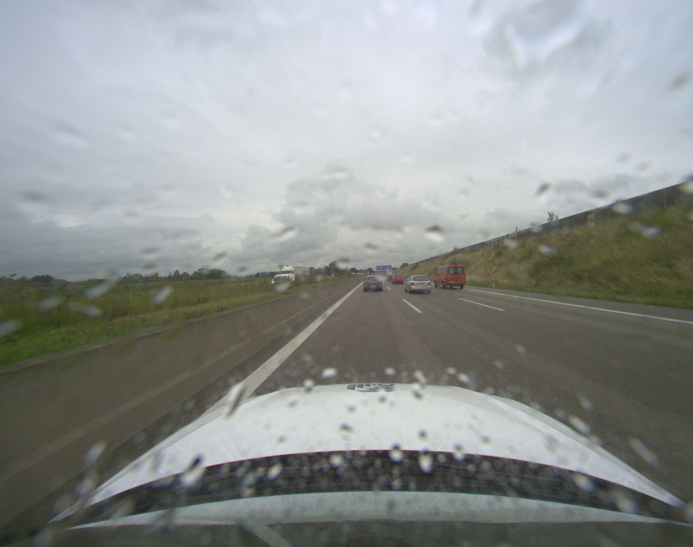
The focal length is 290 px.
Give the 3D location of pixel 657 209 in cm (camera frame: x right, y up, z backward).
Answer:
(2694, 543, -2325)

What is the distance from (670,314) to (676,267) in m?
10.3

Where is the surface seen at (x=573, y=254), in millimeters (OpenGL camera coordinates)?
(22431, 1834, -27135)

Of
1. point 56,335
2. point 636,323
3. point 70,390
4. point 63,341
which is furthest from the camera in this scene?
point 636,323

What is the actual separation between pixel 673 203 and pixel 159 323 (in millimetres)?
35442

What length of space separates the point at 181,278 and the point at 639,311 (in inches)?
586

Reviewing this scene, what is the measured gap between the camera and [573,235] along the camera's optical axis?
3158cm

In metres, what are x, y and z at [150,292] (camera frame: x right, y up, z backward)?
(-4.66, -0.45, -7.35)

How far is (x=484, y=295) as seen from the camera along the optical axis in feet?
61.7

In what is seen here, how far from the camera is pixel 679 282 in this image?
14.2 meters

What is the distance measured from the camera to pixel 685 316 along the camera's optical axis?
28.3 feet

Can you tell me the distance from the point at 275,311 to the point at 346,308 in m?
6.18

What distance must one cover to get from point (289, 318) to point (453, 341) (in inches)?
180

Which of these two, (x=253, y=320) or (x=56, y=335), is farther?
(x=253, y=320)

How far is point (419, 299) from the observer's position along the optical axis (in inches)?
662

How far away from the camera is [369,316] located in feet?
34.2

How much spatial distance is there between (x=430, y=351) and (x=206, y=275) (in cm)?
606

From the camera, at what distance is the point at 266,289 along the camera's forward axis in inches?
512

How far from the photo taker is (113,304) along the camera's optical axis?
18.3 feet

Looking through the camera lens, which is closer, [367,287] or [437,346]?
[437,346]

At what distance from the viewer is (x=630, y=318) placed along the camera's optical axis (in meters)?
8.71

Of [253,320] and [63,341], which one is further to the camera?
[253,320]

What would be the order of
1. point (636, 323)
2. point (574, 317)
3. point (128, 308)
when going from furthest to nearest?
point (574, 317), point (636, 323), point (128, 308)
